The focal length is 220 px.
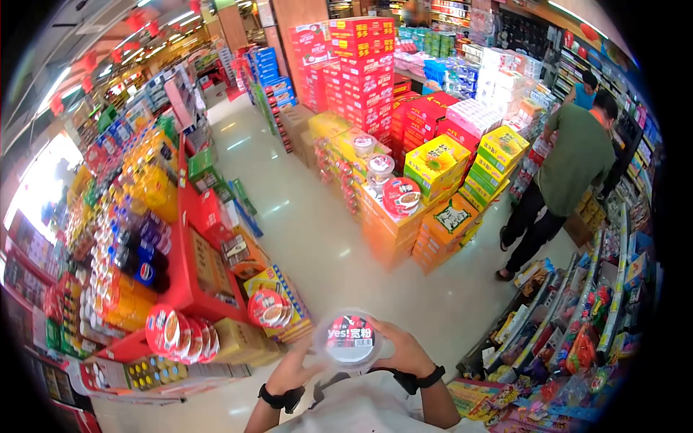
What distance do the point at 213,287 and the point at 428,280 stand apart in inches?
67.46

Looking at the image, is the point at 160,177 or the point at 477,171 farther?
the point at 477,171

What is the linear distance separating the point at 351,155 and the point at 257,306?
1.05 m

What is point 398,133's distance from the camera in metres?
1.59

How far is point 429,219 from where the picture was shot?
4.091ft

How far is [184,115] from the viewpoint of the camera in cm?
206.1

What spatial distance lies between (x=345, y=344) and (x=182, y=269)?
0.75m

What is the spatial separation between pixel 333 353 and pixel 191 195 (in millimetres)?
1259

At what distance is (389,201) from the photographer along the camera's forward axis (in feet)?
3.58

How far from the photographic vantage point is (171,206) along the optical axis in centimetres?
91.2

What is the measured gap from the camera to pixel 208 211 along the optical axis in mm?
1252

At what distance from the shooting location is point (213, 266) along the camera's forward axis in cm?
105.7

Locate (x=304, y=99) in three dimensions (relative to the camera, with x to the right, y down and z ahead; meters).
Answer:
(-0.306, -1.263, 2.257)

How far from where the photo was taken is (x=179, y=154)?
51.44 inches

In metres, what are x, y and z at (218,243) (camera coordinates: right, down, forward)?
(-0.695, 0.195, 1.229)

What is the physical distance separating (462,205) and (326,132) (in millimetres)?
1065

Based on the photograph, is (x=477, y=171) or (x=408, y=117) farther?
(x=408, y=117)

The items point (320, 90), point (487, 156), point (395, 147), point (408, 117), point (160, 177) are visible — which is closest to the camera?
point (160, 177)

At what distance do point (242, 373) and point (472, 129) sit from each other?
7.143 feet

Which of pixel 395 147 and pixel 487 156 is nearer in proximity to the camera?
pixel 487 156

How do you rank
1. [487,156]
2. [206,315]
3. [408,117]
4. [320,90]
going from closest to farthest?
[206,315]
[487,156]
[408,117]
[320,90]

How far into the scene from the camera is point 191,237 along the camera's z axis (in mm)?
957

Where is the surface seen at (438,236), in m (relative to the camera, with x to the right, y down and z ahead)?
(0.622, 0.145, 1.177)
